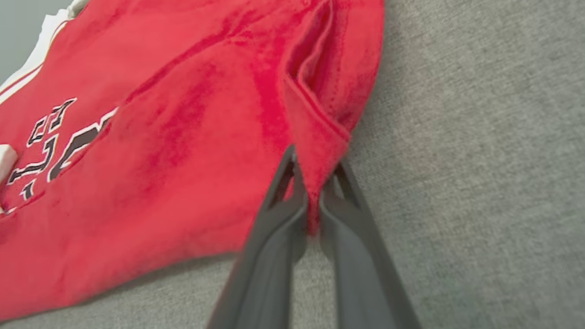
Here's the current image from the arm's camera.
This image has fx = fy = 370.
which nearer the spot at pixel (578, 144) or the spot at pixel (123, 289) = spot at pixel (578, 144)
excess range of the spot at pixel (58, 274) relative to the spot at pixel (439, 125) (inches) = 3.4
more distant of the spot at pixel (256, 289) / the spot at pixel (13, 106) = spot at pixel (13, 106)
